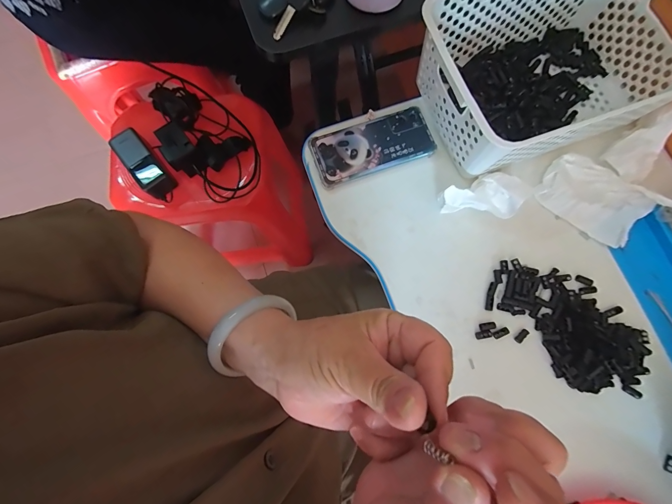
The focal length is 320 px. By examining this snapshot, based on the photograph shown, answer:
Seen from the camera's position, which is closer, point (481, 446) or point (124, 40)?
point (481, 446)

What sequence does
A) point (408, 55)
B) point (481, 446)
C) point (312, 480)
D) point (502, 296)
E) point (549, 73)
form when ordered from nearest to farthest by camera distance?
point (481, 446)
point (312, 480)
point (502, 296)
point (549, 73)
point (408, 55)

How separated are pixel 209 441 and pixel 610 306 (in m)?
0.48

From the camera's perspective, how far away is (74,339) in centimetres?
18.1

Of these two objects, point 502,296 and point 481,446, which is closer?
point 481,446

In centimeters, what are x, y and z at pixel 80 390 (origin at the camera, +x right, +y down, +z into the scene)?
(-13.8, 7.5, 17.1)

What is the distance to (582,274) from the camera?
0.41m

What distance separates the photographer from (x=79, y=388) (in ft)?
0.56

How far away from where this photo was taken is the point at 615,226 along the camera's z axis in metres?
0.42

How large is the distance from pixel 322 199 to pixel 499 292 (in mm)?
261

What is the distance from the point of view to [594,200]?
0.43 m

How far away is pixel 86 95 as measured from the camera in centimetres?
76.3

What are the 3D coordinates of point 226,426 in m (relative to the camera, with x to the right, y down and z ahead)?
(-0.075, 0.120, 0.218)

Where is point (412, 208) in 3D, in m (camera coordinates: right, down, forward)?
(0.105, -0.059, 0.433)

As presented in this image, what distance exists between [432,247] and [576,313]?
19.3 centimetres

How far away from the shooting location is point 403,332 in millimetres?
181

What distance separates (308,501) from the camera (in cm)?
24.7

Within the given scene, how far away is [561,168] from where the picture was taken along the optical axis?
43.6cm

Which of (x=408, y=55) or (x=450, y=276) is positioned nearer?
(x=450, y=276)

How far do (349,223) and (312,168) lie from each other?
9.3 centimetres

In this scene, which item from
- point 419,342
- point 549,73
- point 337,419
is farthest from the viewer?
point 549,73

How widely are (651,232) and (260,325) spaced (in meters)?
0.55

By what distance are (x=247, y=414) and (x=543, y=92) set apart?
55.0 centimetres
